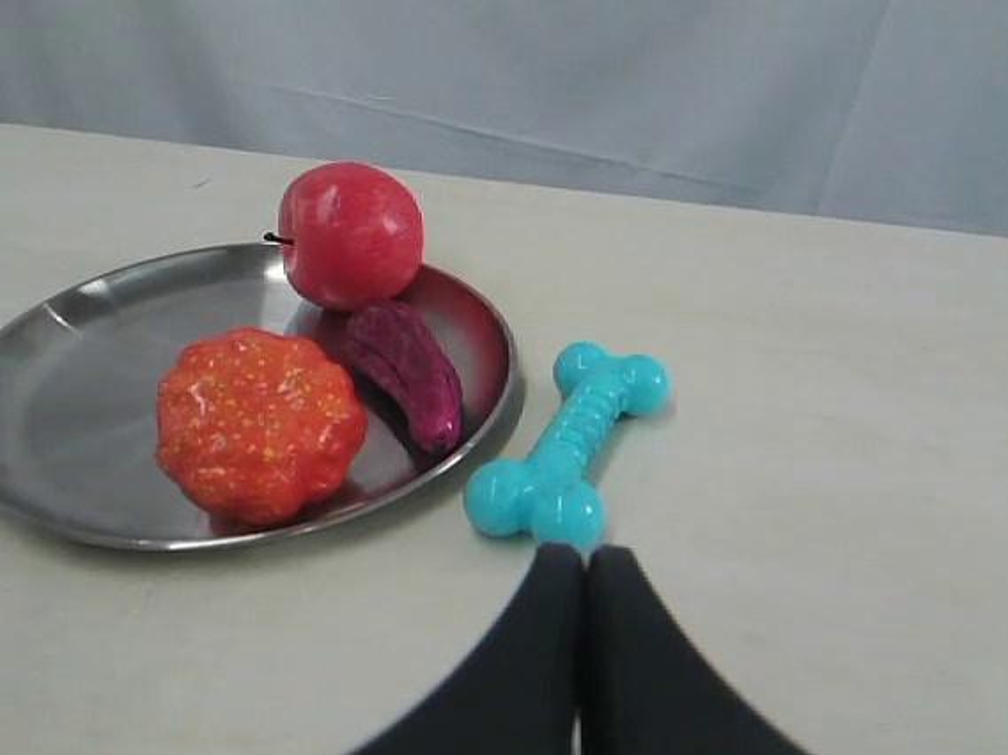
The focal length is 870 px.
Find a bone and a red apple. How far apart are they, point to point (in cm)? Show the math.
Bone: pixel (537, 495), depth ~ 35.4 cm
Red apple: pixel (351, 234), depth ~ 46.1 cm
Offset across the image ~ 16.1 cm
Depth offset = 46.1 - 35.4 = 10.7 cm
Distance = sqrt(offset across the image**2 + depth offset**2) = sqrt(16.1**2 + 10.7**2) = 19.3 cm
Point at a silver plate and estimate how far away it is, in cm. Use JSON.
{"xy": [84, 358], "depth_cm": 44.8}
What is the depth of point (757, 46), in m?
0.934
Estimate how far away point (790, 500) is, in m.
0.396
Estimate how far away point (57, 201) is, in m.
0.605
